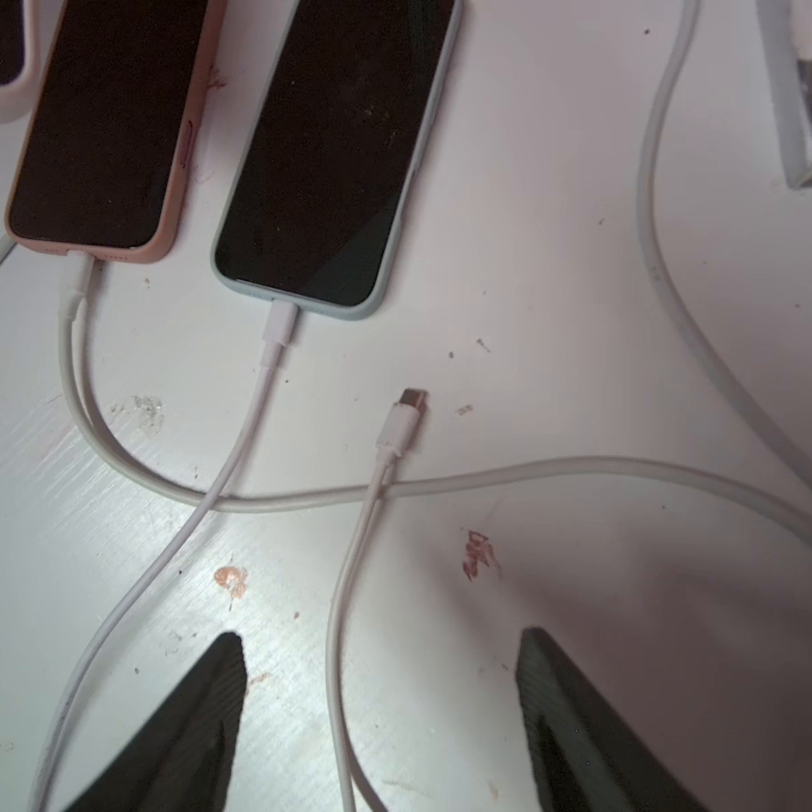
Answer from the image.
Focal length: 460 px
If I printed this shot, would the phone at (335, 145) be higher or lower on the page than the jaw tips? The phone at (335, 145) is higher in the shot.
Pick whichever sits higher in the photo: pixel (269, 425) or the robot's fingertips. In the photo, pixel (269, 425) appears higher than the robot's fingertips.
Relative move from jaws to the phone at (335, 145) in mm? The fingertips need to go 18 millimetres to the left, 91 millimetres up and 153 millimetres forward.
